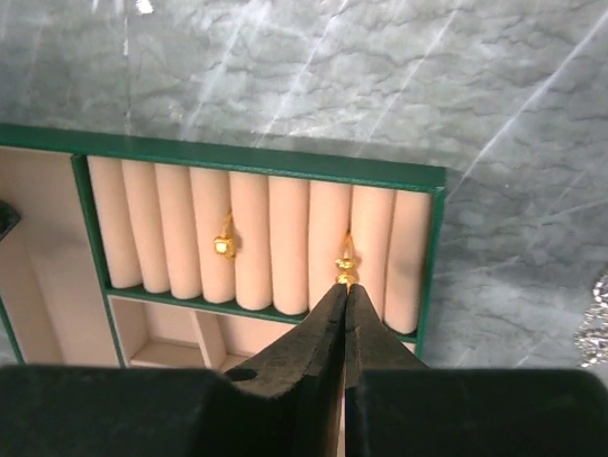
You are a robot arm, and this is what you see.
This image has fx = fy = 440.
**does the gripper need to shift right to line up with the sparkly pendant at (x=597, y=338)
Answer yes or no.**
Yes.

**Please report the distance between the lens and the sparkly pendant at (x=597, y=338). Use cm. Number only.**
19.0

